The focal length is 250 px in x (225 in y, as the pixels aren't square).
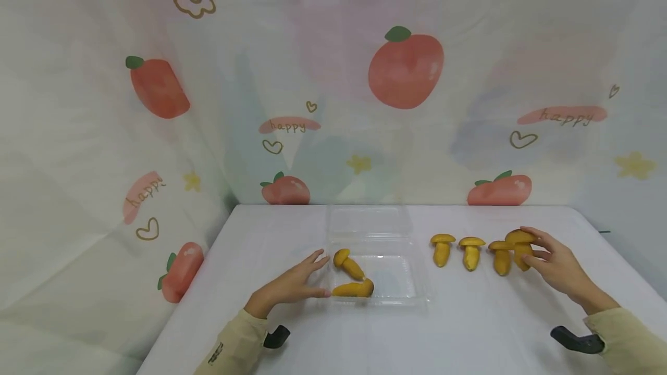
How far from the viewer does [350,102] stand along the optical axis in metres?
0.560

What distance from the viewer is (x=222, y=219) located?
0.831 m

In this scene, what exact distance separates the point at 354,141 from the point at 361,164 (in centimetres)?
7.9

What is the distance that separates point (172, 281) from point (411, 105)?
2.308 ft

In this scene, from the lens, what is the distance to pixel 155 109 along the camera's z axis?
1.970 ft

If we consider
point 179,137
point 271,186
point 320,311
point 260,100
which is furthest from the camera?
point 271,186

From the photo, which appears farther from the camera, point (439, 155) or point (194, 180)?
point (194, 180)

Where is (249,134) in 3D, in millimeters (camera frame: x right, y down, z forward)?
(-193, -160, 675)

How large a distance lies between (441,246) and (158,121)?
2.484 ft

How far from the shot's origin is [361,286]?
0.524m

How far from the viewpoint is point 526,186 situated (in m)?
0.675

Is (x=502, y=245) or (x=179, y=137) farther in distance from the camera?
(x=179, y=137)

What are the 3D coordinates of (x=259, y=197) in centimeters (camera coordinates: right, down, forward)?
(-20.0, 3.4, 81.9)

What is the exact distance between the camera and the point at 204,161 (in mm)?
763

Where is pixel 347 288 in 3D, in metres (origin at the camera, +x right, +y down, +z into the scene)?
(0.055, 0.234, 0.528)

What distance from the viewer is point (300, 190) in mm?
791

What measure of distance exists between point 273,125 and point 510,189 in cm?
66.4

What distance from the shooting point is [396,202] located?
765 mm

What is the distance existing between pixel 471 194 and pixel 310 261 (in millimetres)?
504

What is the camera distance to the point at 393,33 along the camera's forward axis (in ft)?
1.495

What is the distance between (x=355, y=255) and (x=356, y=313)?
0.146m

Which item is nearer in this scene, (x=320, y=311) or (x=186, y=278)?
(x=320, y=311)

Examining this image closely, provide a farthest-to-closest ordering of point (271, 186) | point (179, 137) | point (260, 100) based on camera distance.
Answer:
point (271, 186), point (179, 137), point (260, 100)
